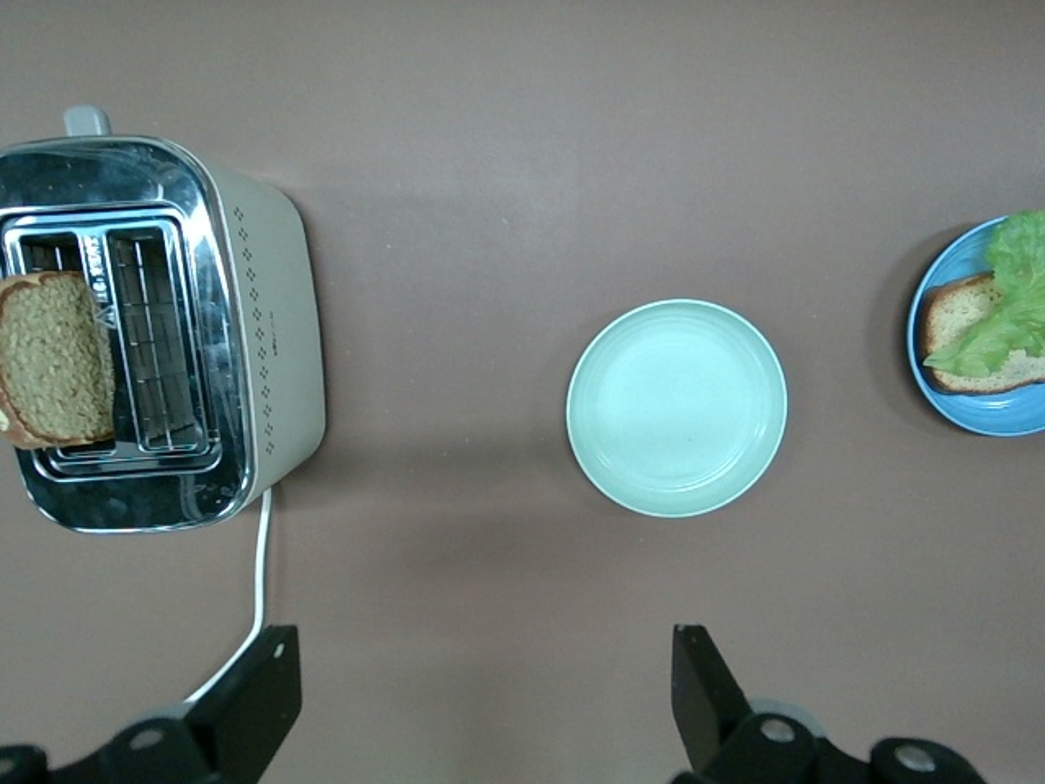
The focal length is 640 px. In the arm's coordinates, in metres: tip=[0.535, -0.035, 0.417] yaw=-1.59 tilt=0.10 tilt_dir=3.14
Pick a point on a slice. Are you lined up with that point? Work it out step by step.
Slice: pixel (56, 360)
Spot straight below the gripper: (515, 381)
Offset right in the picture ≈ -0.276 m
Offset up in the picture ≈ 0.050 m
Picture right, in the arm's axes = (cos(yaw), sin(yaw)) = (cos(-1.59), sin(-1.59)) = (-0.019, -1.000)
Picture up, in the arm's axes = (-sin(yaw), cos(yaw)) = (1.000, -0.019)
Move = offset right × picture right + offset up × picture up = -0.276 × (-0.019, -1.000) + 0.050 × (1.000, -0.019) = (0.055, 0.275) m
Target = tip + move = (0.535, -0.035) + (0.055, 0.275) = (0.590, 0.240) m
Distance to move = √(0.055² + 0.275²) = 0.280 m
Lined up (within 0.02 m)? 0.280 ≥ 0.02, so no
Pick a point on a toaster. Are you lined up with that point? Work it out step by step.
Toaster: pixel (190, 252)
Spot straight below the gripper: (515, 381)
Offset right in the picture ≈ -0.194 m
Offset up in the picture ≈ 0.112 m
Picture right, in the arm's axes = (cos(yaw), sin(yaw)) = (cos(-1.59), sin(-1.59)) = (-0.019, -1.000)
Picture up, in the arm's axes = (-sin(yaw), cos(yaw)) = (1.000, -0.019)
Move = offset right × picture right + offset up × picture up = -0.194 × (-0.019, -1.000) + 0.112 × (1.000, -0.019) = (0.116, 0.192) m
Target = tip + move = (0.535, -0.035) + (0.116, 0.192) = (0.651, 0.157) m
Distance to move = √(0.116² + 0.192²) = 0.224 m
Lined up (within 0.02 m)? 0.224 ≥ 0.02, so no
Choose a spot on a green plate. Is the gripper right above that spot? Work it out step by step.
Green plate: pixel (676, 400)
Spot straight below the gripper: (515, 381)
Offset right in the picture ≈ 0.146 m
Offset up in the picture ≈ -0.020 m
Picture right, in the arm's axes = (cos(yaw), sin(yaw)) = (cos(-1.59), sin(-1.59)) = (-0.019, -1.000)
Picture up, in the arm's axes = (-sin(yaw), cos(yaw)) = (1.000, -0.019)
Move = offset right × picture right + offset up × picture up = 0.146 × (-0.019, -1.000) + (-0.020) × (1.000, -0.019) = (-0.023, -0.146) m
Target = tip + move = (0.535, -0.035) + (-0.023, -0.146) = (0.512, -0.181) m
Distance to move = √((-0.023)² + (-0.146)²) = 0.148 m
Lined up (within 0.02 m)? 0.148 ≥ 0.02, so no
